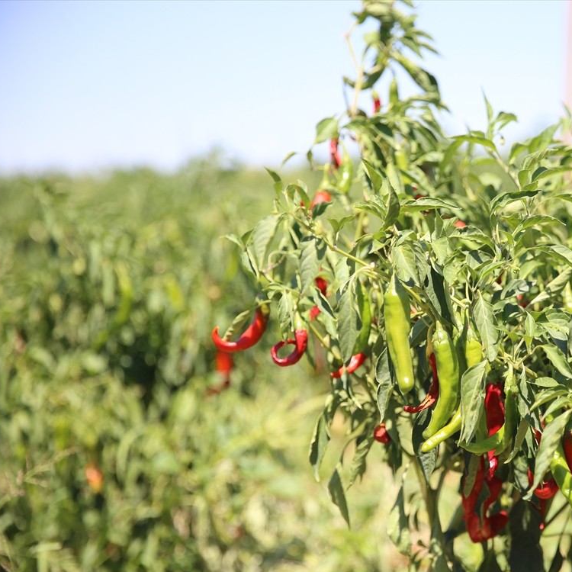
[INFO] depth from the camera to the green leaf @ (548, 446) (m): 1.065
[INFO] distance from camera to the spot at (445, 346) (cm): 110.5
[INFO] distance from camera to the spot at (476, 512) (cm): 130.9
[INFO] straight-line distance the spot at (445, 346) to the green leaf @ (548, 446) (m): 0.143
